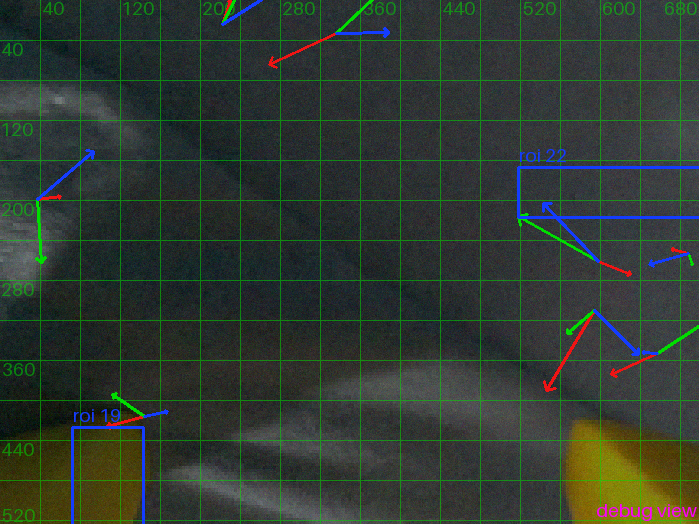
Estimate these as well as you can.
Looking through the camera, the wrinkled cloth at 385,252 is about 105 mm away.
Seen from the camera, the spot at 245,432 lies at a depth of 98 mm.
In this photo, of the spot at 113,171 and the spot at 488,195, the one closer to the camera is the spot at 113,171.
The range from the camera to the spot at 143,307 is 86 mm.
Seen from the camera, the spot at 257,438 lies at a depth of 99 mm.
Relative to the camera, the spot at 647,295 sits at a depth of 134 mm.
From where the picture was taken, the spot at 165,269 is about 87 mm away.
